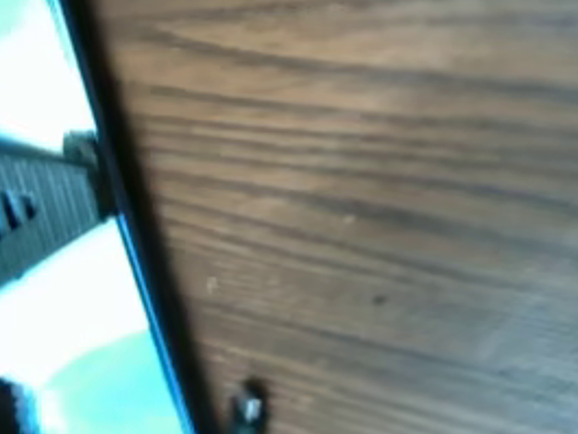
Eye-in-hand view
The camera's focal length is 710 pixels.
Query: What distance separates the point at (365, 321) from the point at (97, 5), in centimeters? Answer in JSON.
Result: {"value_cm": 10.3}
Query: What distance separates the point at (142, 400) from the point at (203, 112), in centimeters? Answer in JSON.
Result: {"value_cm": 8.1}
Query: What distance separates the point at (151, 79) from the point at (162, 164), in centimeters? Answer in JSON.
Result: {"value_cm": 2.2}
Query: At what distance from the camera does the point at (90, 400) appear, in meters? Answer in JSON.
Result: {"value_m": 0.203}
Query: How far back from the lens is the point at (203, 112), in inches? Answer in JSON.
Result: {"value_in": 6.8}
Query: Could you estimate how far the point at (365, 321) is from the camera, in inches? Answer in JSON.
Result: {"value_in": 6.6}
